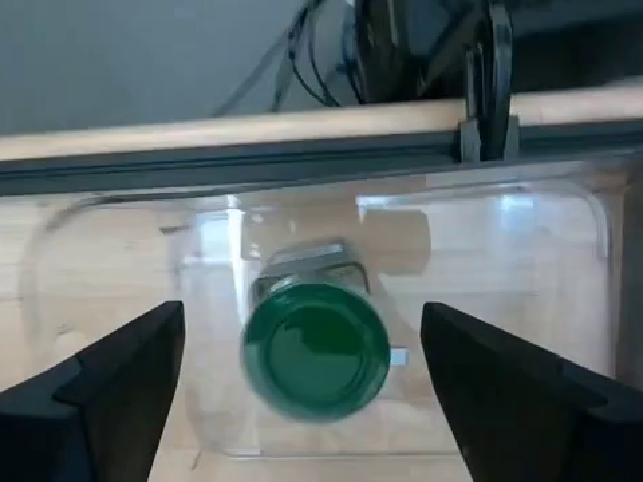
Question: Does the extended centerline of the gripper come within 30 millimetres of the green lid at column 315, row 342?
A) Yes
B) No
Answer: A

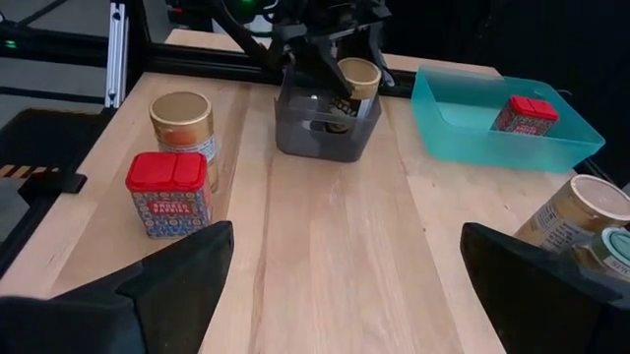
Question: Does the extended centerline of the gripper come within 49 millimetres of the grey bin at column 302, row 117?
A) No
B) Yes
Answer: B

